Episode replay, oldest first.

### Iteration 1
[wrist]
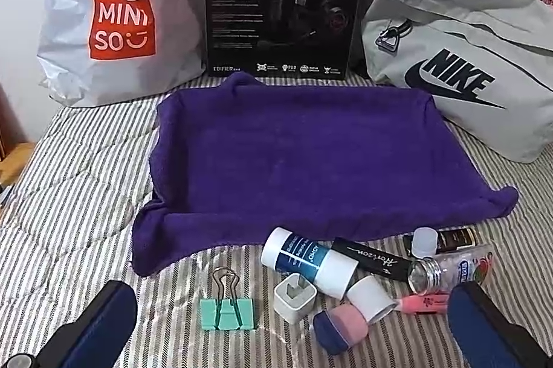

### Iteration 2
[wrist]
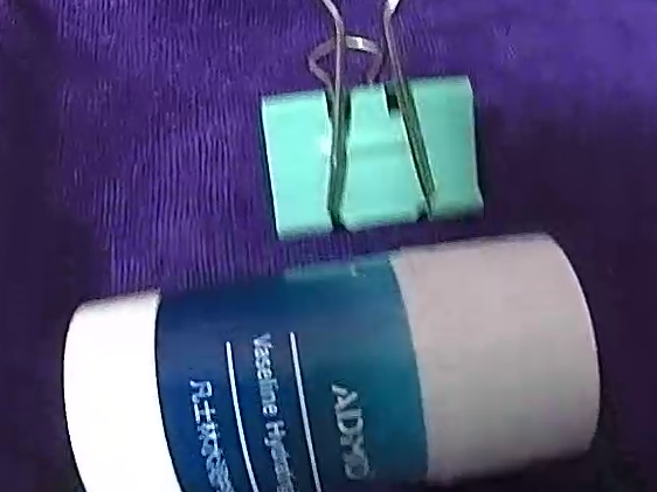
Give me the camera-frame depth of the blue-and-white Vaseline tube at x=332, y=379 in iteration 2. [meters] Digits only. 0.091
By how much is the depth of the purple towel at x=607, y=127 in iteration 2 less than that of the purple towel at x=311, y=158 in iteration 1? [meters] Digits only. 0.258
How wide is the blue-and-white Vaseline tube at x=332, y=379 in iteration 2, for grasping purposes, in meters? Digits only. 0.030
